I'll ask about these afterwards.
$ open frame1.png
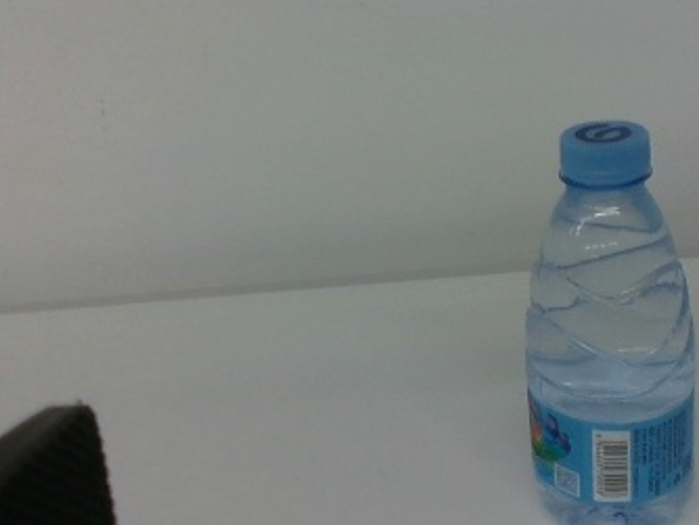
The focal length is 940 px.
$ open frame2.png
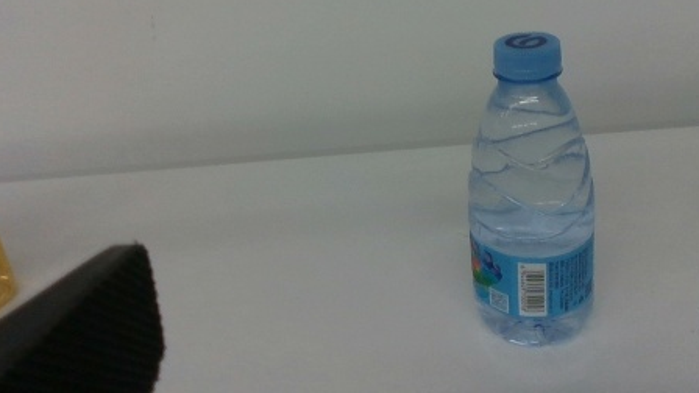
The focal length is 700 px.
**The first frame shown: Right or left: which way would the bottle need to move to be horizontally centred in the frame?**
left

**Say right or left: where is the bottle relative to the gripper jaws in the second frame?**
right

